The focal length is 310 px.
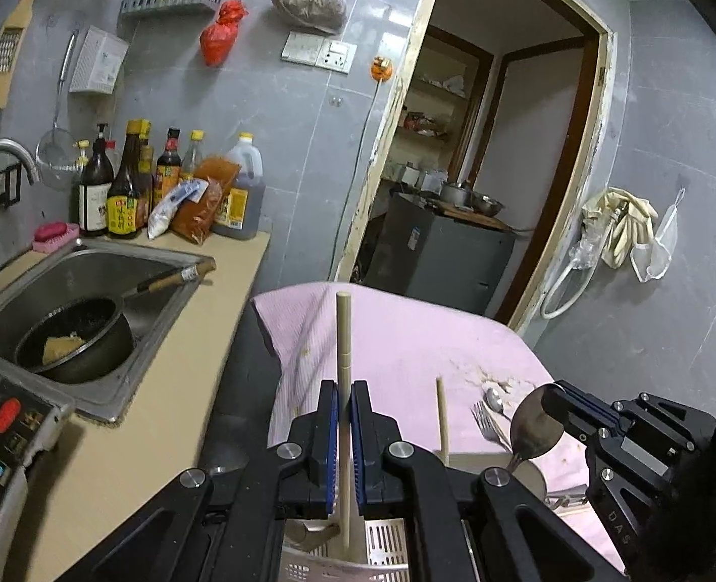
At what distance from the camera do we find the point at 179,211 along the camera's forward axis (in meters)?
0.61

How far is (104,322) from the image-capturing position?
39.6cm

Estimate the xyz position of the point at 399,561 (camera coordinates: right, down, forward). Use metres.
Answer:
(0.038, 0.217, 0.180)

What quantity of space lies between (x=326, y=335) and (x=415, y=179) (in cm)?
180.6

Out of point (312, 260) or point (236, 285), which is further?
point (312, 260)

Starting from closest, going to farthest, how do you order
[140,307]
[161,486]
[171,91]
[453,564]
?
[453,564], [161,486], [140,307], [171,91]

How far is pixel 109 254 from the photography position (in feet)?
1.58

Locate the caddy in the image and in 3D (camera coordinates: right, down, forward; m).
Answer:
(388, 540), at (0.028, 0.205, 0.196)

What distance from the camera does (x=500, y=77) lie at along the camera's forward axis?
5.140 ft

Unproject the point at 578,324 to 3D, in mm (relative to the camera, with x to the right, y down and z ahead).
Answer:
(797, 106, 914)

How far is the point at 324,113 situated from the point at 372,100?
125 mm

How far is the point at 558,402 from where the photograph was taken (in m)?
0.15

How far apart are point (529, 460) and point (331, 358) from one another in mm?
290

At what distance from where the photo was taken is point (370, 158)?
75.4 cm

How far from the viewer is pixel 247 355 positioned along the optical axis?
937mm

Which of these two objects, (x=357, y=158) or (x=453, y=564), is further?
(x=357, y=158)

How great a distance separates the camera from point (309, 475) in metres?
0.07

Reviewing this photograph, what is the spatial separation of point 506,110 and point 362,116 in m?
1.42
